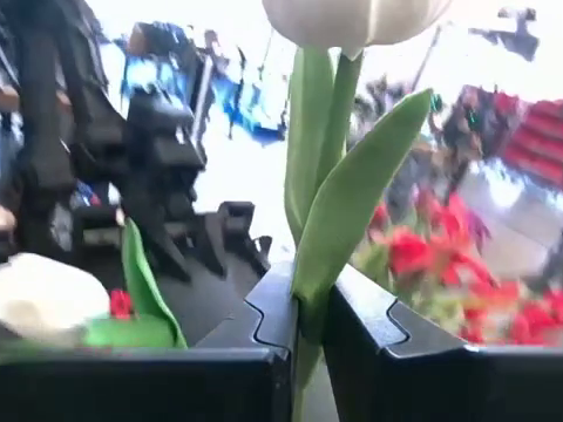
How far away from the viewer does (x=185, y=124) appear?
0.411 metres

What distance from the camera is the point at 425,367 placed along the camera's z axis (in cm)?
4.6

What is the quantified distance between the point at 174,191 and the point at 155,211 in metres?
0.029

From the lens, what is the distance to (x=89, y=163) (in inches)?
16.95

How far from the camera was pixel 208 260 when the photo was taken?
0.390m

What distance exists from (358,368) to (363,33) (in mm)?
69

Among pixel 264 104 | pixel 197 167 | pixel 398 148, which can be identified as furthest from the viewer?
pixel 264 104

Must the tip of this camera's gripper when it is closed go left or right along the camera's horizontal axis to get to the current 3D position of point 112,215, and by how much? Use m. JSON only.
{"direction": "left", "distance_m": 0.164}

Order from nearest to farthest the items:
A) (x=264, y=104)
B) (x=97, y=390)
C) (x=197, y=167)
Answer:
(x=97, y=390) → (x=197, y=167) → (x=264, y=104)

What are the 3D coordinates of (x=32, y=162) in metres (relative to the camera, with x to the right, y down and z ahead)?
(-0.331, -0.065, 0.499)

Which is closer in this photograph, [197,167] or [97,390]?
[97,390]

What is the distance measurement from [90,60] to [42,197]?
0.206 m

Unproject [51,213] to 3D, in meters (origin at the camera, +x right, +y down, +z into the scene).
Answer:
(-0.338, 0.004, 0.553)

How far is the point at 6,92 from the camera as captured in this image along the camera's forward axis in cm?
131.0

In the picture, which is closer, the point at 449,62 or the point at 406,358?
the point at 406,358

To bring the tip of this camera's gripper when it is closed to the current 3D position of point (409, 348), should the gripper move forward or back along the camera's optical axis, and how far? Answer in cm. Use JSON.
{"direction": "back", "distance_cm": 5.1}

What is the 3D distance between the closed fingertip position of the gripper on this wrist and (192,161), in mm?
300

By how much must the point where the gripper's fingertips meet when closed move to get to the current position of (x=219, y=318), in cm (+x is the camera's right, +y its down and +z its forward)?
(-10.2, 14.5, 46.8)

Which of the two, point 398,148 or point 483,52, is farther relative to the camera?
point 483,52

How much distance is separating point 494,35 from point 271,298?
4803 millimetres

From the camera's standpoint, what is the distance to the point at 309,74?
0.090 m

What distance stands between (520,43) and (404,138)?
15.686 ft

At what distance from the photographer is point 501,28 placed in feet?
12.793

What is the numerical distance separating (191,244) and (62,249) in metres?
0.297

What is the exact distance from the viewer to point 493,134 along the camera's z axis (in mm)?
4074

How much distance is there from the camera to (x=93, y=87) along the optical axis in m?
0.443

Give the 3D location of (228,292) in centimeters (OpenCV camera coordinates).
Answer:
(-9.0, 13.6, 64.3)
